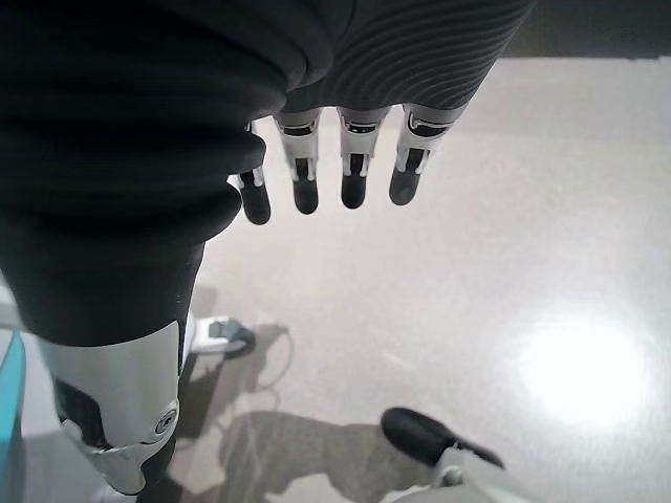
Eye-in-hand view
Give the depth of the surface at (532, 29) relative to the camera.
25.9 inches
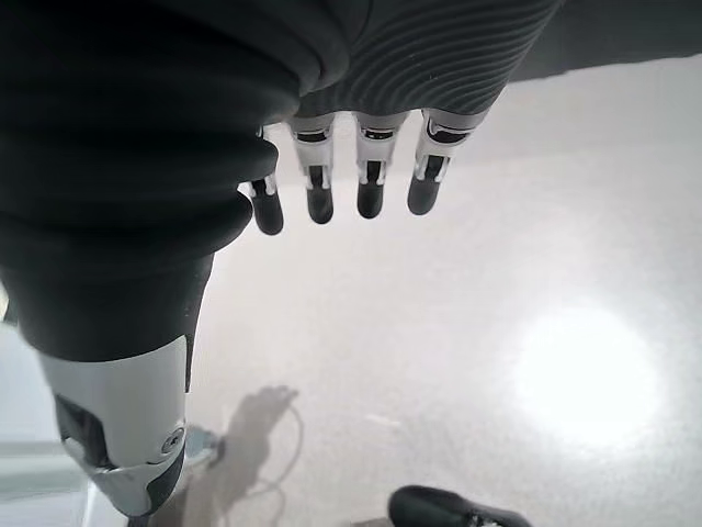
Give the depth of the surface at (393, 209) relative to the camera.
26.6 inches
